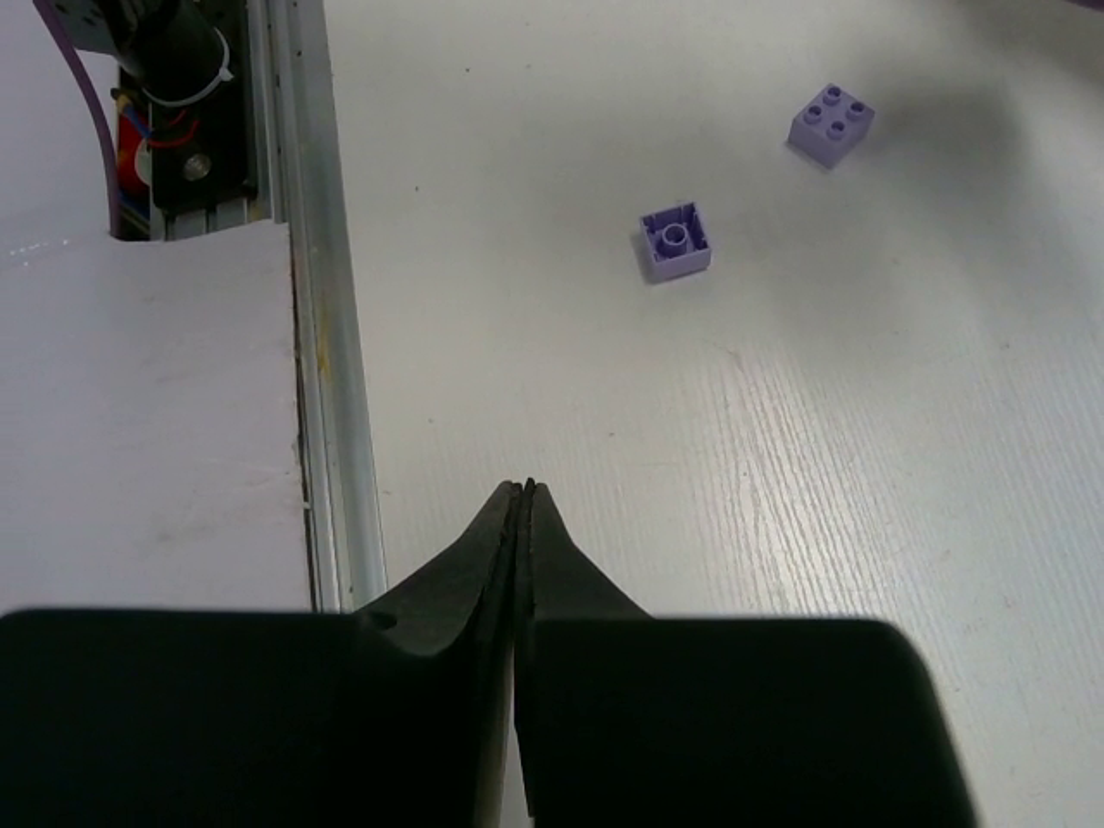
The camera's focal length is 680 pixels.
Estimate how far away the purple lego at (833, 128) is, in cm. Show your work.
Actual size ≈ 3.4 cm
Endpoints: (809, 105), (852, 147)
Apparent size = √((852 - 809)² + (147 - 105)²) = 60 px
Distance = focal length × actual size / apparent size = 680 × 3.4 / 60 = 38.5 cm
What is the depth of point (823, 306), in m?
0.364
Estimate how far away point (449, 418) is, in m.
0.380
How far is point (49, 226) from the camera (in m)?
0.464
